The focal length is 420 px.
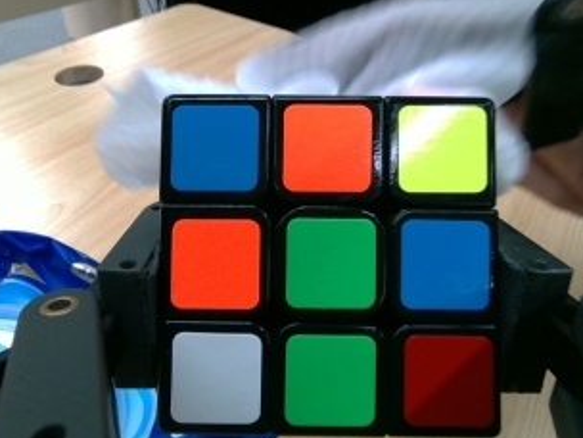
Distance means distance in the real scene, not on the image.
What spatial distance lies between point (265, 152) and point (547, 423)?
0.210 meters

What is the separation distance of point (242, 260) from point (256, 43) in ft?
1.622

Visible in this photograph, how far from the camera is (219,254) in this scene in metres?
0.070

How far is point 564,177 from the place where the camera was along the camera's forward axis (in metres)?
0.147

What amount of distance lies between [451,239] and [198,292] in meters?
0.043

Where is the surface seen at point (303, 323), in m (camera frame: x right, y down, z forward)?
(0.002, 0.017, 0.070)

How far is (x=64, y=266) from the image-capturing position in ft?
0.684

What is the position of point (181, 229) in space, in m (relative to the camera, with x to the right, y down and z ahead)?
(-0.019, 0.002, 0.070)

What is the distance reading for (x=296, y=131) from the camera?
70 mm

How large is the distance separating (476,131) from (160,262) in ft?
0.192

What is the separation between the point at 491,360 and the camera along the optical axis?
0.224ft

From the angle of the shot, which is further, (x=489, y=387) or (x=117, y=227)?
(x=117, y=227)

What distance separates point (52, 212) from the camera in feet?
0.908

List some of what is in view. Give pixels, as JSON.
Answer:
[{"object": "wipe", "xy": [397, 47]}]

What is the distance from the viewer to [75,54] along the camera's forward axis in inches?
18.07

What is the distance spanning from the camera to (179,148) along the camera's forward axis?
0.231ft

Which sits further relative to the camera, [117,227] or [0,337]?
[117,227]

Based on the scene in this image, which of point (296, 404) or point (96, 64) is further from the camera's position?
point (96, 64)
